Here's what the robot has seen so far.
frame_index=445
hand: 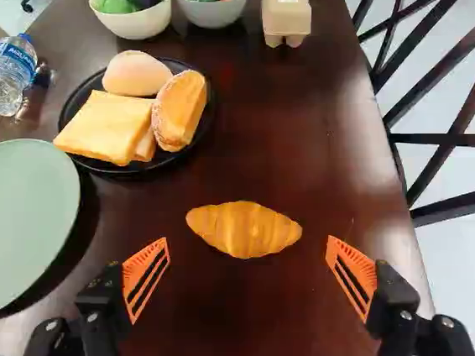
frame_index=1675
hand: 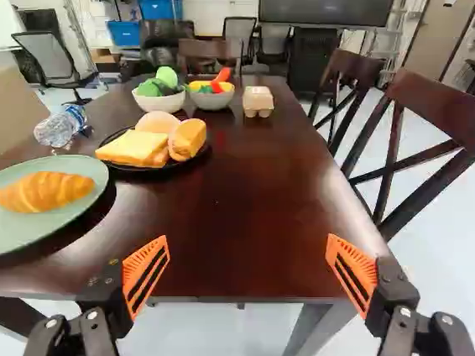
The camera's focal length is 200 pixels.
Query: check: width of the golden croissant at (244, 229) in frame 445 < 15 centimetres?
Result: yes
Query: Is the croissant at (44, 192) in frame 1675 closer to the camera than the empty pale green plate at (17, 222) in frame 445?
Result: no
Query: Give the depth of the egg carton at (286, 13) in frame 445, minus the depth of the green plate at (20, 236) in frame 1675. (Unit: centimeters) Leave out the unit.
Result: 10.0
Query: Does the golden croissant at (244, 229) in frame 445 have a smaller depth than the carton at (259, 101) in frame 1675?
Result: yes
